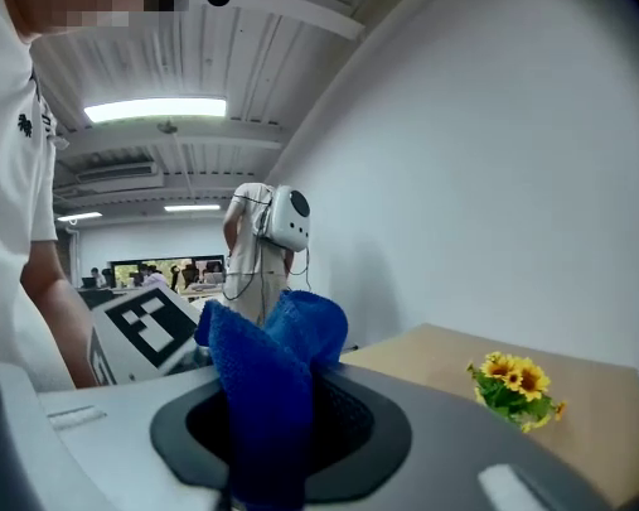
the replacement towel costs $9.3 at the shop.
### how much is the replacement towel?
$9.3

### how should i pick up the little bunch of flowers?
gently, low down, without crushing the petals

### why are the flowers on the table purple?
they're actually yellow, with darker centers.

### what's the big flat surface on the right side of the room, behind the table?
a plain pale wall

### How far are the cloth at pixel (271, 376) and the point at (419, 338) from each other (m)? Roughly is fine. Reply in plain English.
It comes to 0.9 m.

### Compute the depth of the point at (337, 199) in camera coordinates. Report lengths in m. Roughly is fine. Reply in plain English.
That's 1.7 m.

